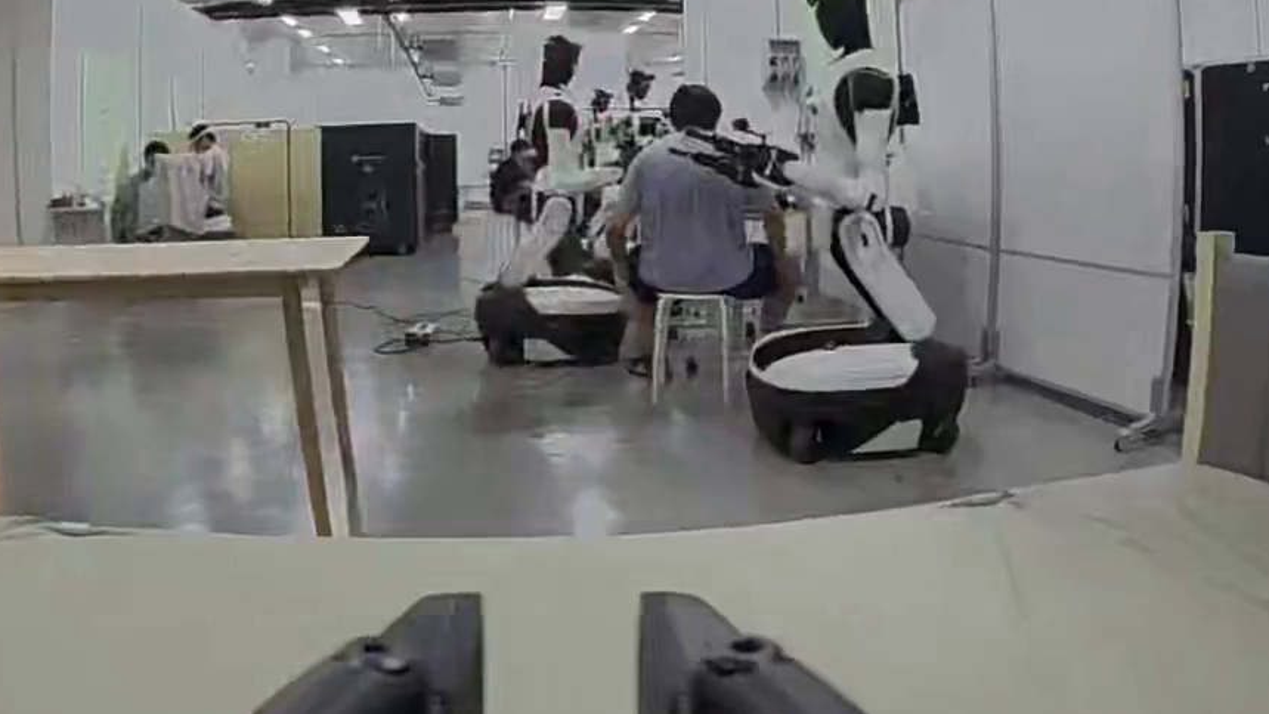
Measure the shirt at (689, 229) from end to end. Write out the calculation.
Actual size: about 51.0 cm
Opposite edges: (689, 155), (689, 291)
Size in pixels = 291 - 155 = 136 px
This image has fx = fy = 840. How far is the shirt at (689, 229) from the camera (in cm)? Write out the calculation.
Depth = focal length * actual size / size in pixels = 840 * 51.0 / 136 = 315.0 cm
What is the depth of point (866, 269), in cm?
259.1
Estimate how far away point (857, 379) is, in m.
2.45
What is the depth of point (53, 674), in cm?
66.7
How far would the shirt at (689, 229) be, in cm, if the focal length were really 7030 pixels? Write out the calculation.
Depth = focal length * actual size / size in pixels = 7030 * 51.0 / 136 = 2636.2 cm
